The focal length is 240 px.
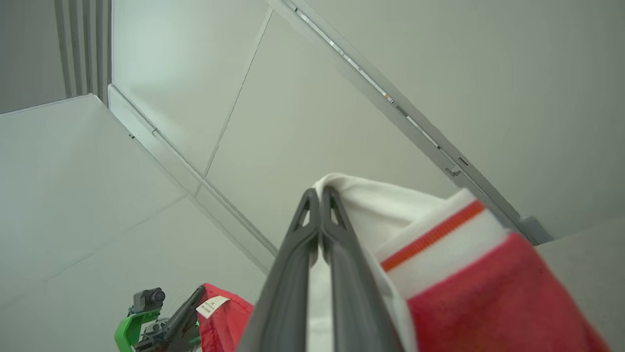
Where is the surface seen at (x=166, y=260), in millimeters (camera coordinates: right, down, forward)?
(-640, 376, 1041)

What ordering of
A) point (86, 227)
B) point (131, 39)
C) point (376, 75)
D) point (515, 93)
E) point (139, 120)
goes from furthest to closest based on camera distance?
point (139, 120)
point (131, 39)
point (86, 227)
point (376, 75)
point (515, 93)

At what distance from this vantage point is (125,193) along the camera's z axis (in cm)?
110.7

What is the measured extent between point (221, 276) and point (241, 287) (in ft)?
0.373

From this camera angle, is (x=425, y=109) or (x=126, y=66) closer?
(x=425, y=109)

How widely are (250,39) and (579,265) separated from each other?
0.969 metres

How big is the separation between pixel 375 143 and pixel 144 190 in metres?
1.117

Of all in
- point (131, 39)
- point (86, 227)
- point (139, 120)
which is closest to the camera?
point (86, 227)

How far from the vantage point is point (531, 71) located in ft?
1.745

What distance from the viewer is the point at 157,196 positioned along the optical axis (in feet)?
3.987

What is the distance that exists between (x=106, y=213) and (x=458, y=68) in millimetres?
1369

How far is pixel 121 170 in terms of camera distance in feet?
3.700

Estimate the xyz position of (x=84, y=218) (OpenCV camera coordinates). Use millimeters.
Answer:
(-922, 177, 942)

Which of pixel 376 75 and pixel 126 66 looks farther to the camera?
pixel 126 66

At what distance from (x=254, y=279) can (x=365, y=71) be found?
1.107 meters

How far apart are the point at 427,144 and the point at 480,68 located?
22.8 centimetres

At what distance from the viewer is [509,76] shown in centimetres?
55.5

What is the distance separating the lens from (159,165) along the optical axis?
52.42 inches

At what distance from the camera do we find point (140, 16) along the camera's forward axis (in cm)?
99.7

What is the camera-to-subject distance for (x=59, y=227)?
877mm

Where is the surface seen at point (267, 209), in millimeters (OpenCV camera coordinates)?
(-220, 171, 1174)

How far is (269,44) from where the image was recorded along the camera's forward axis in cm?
79.7

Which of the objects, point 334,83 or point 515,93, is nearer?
point 515,93
